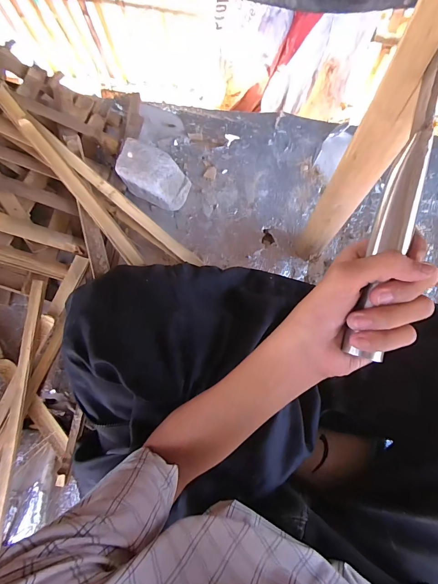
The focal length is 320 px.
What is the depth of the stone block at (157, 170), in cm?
70.2
